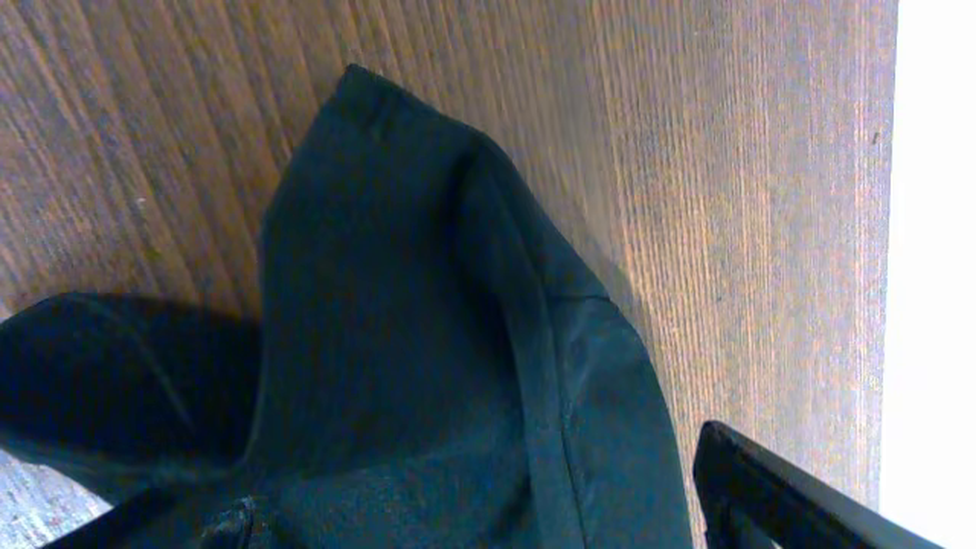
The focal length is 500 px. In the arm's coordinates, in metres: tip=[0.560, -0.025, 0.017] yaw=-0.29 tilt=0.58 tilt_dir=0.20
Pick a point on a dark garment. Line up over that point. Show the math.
Dark garment: pixel (438, 414)
Spot straight below the gripper: (439, 408)
Gap right in the picture ~ 0.000 m
Gap up in the picture ~ -0.002 m
Picture right, in the arm's axes = (cos(yaw), sin(yaw)) = (cos(-0.29), sin(-0.29)) = (0.958, -0.286)
Picture up, in the arm's axes = (-sin(yaw), cos(yaw)) = (0.286, 0.958)
Move = gap right * picture right + gap up * picture up = 0.000 * (0.958, -0.286) + (-0.002) * (0.286, 0.958) = (-0.001, -0.002) m
Target = tip + move = (0.560, -0.025) + (-0.001, -0.002) = (0.559, -0.027) m
Length of the move = sqrt((-0.001)**2 + (-0.002)**2) = 0.002 m
Lined up before moving (within 0.02 m)? 0.002 < 0.02, so yes
